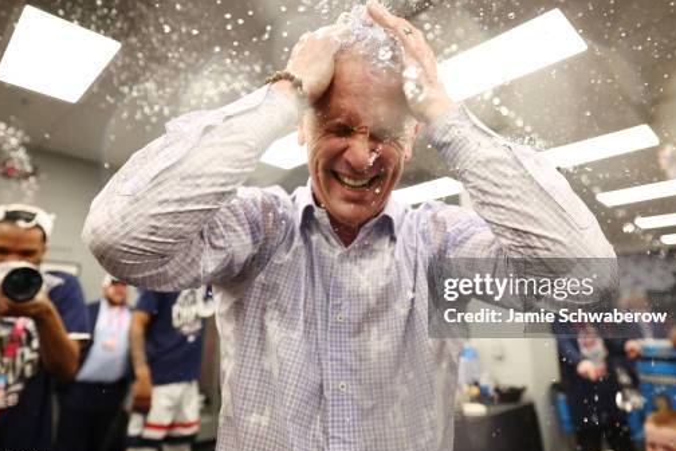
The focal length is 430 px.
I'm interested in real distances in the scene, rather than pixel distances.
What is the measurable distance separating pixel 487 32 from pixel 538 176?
2.95 ft

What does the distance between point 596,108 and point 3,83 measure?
198 cm

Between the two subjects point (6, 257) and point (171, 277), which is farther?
point (6, 257)

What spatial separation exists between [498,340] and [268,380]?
207cm

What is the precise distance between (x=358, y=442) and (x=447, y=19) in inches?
36.2

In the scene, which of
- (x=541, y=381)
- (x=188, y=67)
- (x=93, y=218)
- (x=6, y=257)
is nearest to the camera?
(x=93, y=218)

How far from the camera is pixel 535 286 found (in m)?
0.45

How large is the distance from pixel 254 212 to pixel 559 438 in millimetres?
2277

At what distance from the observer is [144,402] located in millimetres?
1521

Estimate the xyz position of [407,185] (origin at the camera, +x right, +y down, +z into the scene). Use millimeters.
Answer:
(108, -62, 668)

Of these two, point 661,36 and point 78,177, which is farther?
point 78,177

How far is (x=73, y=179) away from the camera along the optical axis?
253 cm

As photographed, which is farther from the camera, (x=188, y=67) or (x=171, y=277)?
(x=188, y=67)

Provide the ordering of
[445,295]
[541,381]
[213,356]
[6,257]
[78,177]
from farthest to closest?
[213,356], [78,177], [541,381], [6,257], [445,295]

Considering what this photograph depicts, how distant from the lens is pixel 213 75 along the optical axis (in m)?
1.36

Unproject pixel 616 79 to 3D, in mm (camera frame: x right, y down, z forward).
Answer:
(684, -358, 1018)

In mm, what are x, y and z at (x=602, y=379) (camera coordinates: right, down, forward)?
(931, 538, 1505)

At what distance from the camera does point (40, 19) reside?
1.23 metres

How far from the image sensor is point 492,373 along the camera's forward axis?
2238 mm

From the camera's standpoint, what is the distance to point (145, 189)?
1.31ft

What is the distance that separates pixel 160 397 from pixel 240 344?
1.24m

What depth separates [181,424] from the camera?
1543mm

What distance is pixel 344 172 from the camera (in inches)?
21.1
